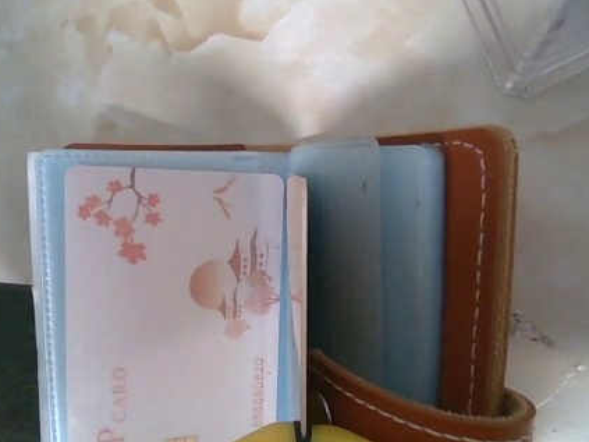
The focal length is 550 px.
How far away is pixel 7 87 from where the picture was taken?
0.720 ft

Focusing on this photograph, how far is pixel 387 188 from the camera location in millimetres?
107

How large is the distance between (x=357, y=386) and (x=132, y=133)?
132mm

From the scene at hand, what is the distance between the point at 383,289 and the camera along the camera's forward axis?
0.353 ft

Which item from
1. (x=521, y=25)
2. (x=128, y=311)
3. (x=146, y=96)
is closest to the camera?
(x=128, y=311)

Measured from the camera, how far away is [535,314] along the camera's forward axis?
12.7 cm

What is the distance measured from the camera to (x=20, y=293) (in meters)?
0.14

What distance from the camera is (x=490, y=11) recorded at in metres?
0.13

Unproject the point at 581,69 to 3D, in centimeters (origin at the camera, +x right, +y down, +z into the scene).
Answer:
(6.3, -3.3, 11.9)

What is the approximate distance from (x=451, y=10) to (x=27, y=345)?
13.2 centimetres

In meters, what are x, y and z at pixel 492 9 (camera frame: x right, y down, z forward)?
(0.046, -0.049, 0.128)

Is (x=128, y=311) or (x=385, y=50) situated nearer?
(x=128, y=311)

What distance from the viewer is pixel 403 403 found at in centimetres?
8.4

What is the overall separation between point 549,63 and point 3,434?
0.15 m

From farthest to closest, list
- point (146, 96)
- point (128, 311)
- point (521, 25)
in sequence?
point (146, 96) > point (521, 25) > point (128, 311)

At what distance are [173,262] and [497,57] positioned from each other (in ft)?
0.28

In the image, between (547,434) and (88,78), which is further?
(88,78)

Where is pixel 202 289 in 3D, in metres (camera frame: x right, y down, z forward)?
(-0.018, 0.013, 0.105)

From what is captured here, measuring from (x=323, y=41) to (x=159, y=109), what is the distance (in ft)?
0.20

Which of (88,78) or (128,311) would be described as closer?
(128,311)

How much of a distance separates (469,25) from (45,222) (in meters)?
0.10

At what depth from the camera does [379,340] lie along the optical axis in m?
0.11

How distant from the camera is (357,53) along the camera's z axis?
0.14 m
